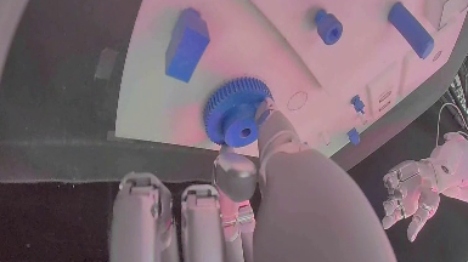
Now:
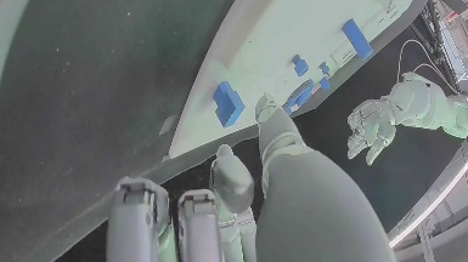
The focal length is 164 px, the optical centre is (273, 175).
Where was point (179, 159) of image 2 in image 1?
[138, 155]
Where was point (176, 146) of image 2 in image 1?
[123, 118]
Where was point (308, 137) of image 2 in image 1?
hidden
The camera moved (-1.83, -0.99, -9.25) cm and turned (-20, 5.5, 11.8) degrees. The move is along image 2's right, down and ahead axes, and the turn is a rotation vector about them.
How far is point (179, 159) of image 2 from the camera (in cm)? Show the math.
Same point in image 1: (138, 155)
Lens distortion: too large to triangulate
Depth by eye ≈ 19.5 cm
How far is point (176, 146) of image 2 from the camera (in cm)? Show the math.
Same point in image 1: (123, 118)
Lens distortion: too large to triangulate
Depth by eye ≈ 15.4 cm
